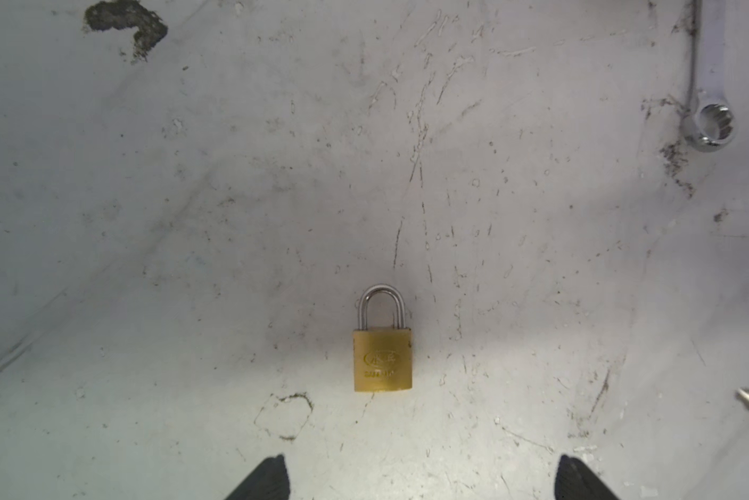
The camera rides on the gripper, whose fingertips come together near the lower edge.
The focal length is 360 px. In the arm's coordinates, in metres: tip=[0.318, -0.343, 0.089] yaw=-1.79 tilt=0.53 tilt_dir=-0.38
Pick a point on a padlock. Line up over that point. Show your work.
Padlock: at (382, 346)
Where the gripper would land: (406, 406)
Gap right in the image ≈ -0.011 m
Gap up in the image ≈ 0.027 m
Image right, in the arm's axes = (cos(yaw), sin(yaw)) = (cos(-1.79), sin(-1.79)) = (-0.217, -0.976)
Image up, in the arm's axes = (-sin(yaw), cos(yaw)) = (0.976, -0.217)
Move = gap right × image right + gap up × image up = -0.011 × (-0.217, -0.976) + 0.027 × (0.976, -0.217) = (0.029, 0.005) m
New position = tip + move = (0.318, -0.343) + (0.029, 0.005) = (0.347, -0.338) m
Length of the move = √(0.029² + 0.005²) = 0.029 m
Already lined up (within 0.02 m)? 0.029 ≥ 0.02, so no
